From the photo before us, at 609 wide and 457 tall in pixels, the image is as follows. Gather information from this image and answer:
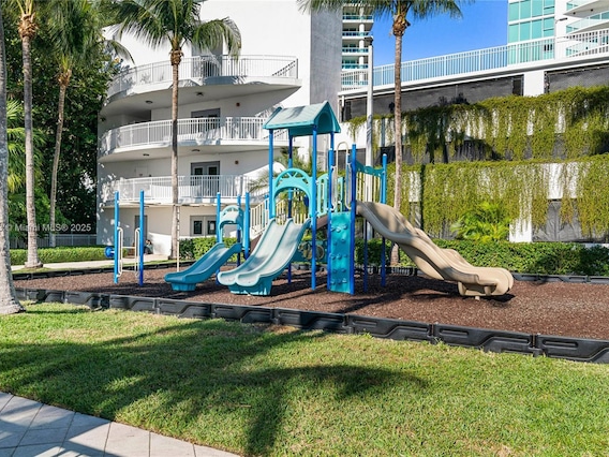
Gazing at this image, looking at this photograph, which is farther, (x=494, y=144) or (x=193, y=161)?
(x=193, y=161)

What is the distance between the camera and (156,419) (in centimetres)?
440

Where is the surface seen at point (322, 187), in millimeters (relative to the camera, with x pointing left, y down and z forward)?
(-433, -1015, 12461)

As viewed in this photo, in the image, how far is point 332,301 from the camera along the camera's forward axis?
34.2 feet

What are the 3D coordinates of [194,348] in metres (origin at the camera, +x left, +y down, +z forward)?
(1.46, 1.59, 6.72)

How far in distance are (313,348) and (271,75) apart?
2110 cm

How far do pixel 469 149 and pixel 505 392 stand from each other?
57.4ft

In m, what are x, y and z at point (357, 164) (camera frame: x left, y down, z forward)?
(-1.23, -1.48, 11.79)

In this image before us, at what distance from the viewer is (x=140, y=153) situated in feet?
93.8

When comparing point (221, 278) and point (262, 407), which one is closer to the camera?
point (262, 407)

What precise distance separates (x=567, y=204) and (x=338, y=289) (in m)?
11.3

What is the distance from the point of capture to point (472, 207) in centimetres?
1974

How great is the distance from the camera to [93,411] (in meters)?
4.66

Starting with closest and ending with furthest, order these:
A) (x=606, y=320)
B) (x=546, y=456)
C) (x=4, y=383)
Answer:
(x=546, y=456) → (x=4, y=383) → (x=606, y=320)

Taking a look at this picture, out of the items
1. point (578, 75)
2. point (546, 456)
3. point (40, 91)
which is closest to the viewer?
point (546, 456)

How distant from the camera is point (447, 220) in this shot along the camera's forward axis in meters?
20.4

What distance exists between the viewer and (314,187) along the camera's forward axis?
38.3 ft

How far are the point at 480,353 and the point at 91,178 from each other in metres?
31.6

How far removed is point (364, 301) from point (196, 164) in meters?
20.4

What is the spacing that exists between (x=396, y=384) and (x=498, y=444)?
4.51 feet

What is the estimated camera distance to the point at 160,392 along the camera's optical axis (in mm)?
5022

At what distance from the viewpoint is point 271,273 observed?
35.0 feet

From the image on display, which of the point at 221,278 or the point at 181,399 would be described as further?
the point at 221,278
